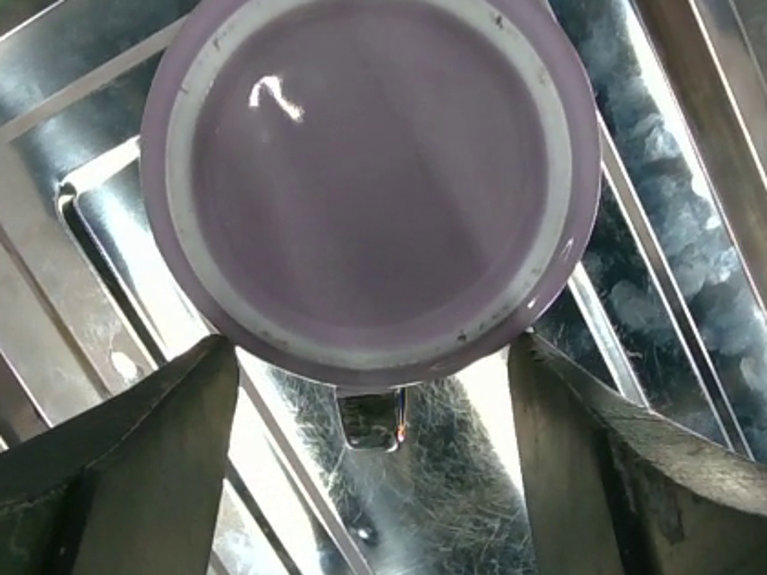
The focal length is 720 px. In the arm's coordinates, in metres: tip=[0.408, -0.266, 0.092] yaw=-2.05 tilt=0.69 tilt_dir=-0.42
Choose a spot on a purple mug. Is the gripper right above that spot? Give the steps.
Purple mug: pixel (369, 130)
Where the gripper would land: (369, 352)
Offset right in the picture ≈ 0.002 m
Offset up in the picture ≈ 0.046 m
Picture right, in the arm's axes = (cos(yaw), sin(yaw)) = (cos(-2.05), sin(-2.05)) = (-0.461, -0.887)
Picture up, in the arm's axes = (-sin(yaw), cos(yaw)) = (0.887, -0.461)
Move = offset right × picture right + offset up × picture up = 0.002 × (-0.461, -0.887) + 0.046 × (0.887, -0.461) = (0.040, -0.023) m
Goal = tip + move = (0.408, -0.266) + (0.040, -0.023) = (0.448, -0.289) m
Distance to move = √(0.040² + (-0.023)²) = 0.046 m
Lined up (within 0.02 m)? 0.046 ≥ 0.02, so no
